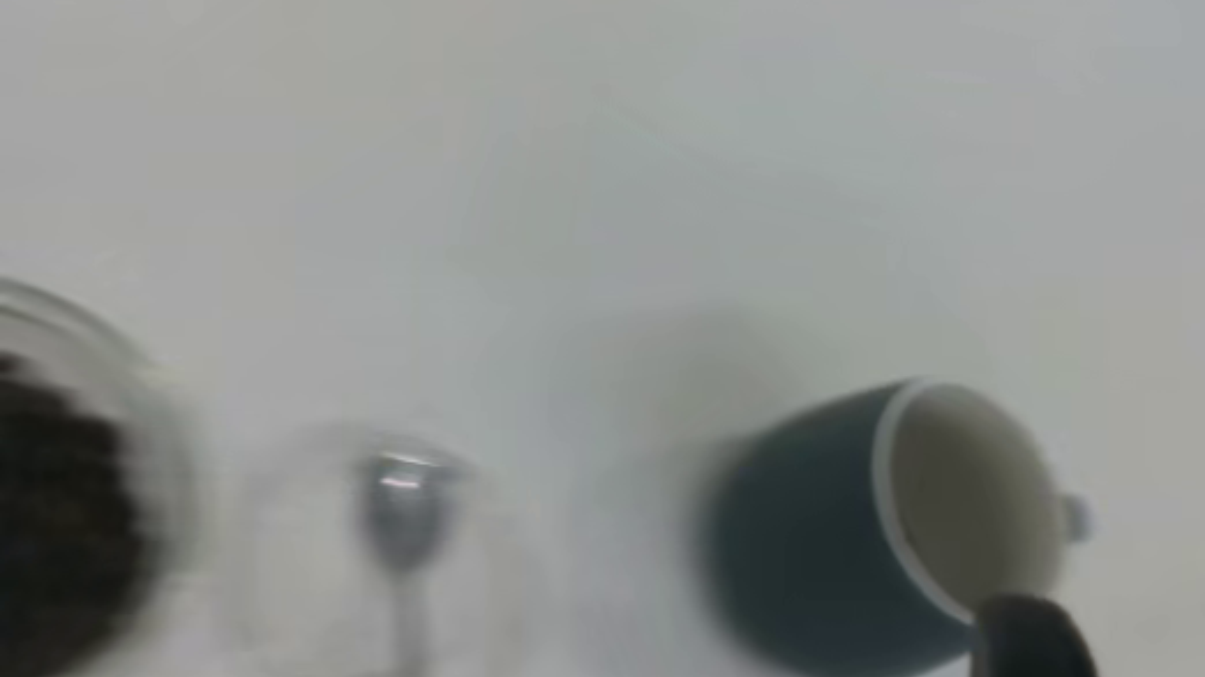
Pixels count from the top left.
Input: open gripper how much for the grey cup?
Output: 4.7 inches.
Input: Camera-to-grey cup range?
Output: 16.1 inches.
